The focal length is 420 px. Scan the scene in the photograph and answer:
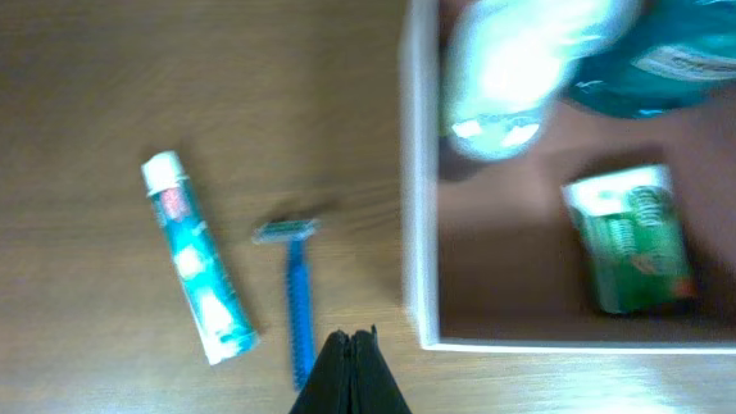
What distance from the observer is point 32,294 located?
29.3 centimetres

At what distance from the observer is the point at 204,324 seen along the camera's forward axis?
279 mm

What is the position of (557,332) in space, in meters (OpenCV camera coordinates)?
(0.107, 0.071, 0.239)

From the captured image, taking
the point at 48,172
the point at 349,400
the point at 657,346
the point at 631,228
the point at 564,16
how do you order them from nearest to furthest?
the point at 349,400 → the point at 564,16 → the point at 657,346 → the point at 631,228 → the point at 48,172

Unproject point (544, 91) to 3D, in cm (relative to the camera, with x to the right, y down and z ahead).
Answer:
(7.6, -5.0, 18.0)

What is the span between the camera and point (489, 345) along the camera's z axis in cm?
20.4

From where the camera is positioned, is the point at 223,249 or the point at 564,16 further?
the point at 223,249

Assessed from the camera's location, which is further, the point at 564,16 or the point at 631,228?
the point at 631,228

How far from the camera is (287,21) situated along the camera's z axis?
12.12 inches

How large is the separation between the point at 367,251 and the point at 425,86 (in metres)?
0.123

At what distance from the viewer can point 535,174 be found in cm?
30.0

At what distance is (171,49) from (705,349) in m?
0.379

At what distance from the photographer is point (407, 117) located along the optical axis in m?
0.303

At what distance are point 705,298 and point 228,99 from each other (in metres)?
0.351

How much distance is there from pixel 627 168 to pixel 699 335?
0.121 meters

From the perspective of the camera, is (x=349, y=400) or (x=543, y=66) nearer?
(x=349, y=400)

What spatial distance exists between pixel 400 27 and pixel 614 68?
14.5 cm

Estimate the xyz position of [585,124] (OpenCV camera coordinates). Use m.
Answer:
(0.156, -0.059, 0.302)

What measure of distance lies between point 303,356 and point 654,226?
24.6cm

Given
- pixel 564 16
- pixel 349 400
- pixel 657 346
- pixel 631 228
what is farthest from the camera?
pixel 631 228

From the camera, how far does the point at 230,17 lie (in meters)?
0.308

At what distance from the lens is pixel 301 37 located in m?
0.307

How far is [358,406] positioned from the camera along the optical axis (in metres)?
0.063
